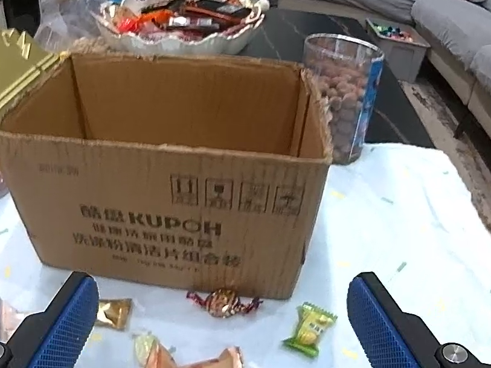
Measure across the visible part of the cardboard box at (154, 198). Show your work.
True size ~ 20.3 cm
Opposite edges: (144, 282), (172, 57)
Size in the image = sqrt((172 - 144)**2 + (282 - 57)**2) = 227 px
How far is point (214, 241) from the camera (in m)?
0.26
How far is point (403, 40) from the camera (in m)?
1.50
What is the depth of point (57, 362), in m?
0.08
